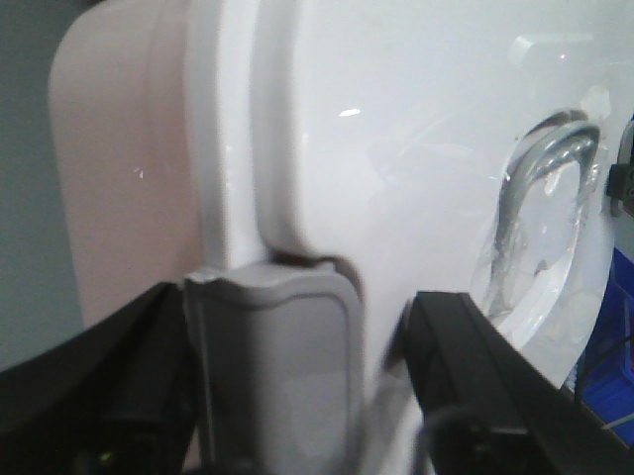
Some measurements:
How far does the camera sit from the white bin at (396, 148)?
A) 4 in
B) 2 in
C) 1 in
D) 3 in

A

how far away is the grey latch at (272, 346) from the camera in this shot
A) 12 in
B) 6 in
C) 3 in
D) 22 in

C

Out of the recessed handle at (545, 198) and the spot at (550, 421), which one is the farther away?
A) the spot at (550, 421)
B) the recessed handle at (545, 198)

B

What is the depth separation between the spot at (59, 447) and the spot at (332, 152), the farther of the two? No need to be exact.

1 in

